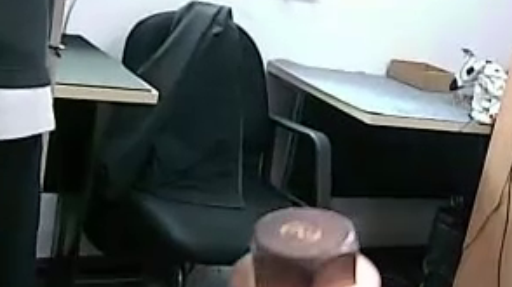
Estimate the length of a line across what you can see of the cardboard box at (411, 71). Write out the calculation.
Real size: about 22.9 cm
Edges: (388, 64), (450, 84)
Size in the image = sqrt((450 - 388)^2 + (84 - 64)^2) = 65 px
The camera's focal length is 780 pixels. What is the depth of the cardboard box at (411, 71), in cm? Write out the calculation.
Distance from the camera = focal length * real size / size in the image = 780 * 22.9 / 65 = 274.8 cm
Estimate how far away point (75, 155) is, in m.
2.11
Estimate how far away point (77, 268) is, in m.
2.25
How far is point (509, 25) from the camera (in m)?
3.02
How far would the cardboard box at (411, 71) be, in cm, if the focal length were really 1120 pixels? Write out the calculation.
Distance from the camera = focal length * real size / size in the image = 1120 * 22.9 / 65 = 394.6 cm
